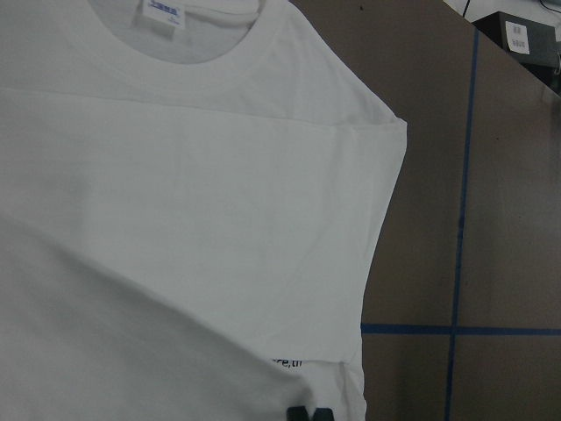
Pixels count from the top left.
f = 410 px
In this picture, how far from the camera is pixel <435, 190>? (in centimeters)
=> approximately 48.3 centimeters
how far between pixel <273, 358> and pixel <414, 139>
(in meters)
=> approximately 0.288 meters
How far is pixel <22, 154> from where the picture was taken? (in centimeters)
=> approximately 24.0 centimeters
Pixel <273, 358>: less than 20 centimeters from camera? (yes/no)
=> no
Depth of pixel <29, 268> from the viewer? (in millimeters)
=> approximately 238 millimeters
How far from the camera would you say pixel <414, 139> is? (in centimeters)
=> approximately 46.3 centimeters
